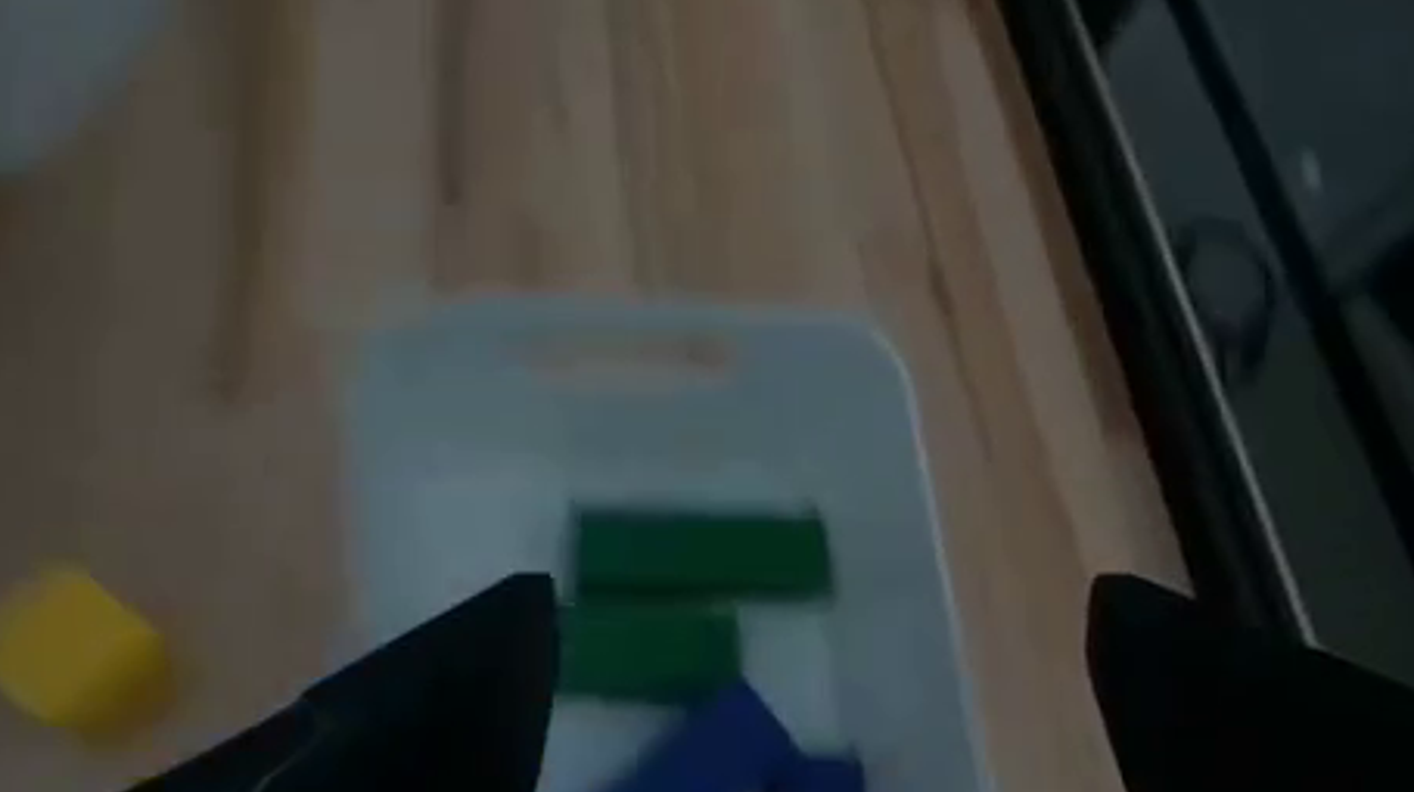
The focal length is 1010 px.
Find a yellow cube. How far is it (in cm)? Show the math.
Location: (73, 656)
Edge pixels: (11, 594), (141, 723)
Apparent size = √((141 − 11)² + (723 − 594)²) = 183 px
Actual size ≈ 4.5 cm
Depth = focal length × actual size ÷ apparent size = 1010 × 4.5 ÷ 183 = 24.8 cm
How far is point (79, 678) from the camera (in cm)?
23.6
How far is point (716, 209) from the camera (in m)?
0.37
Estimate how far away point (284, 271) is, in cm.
32.8
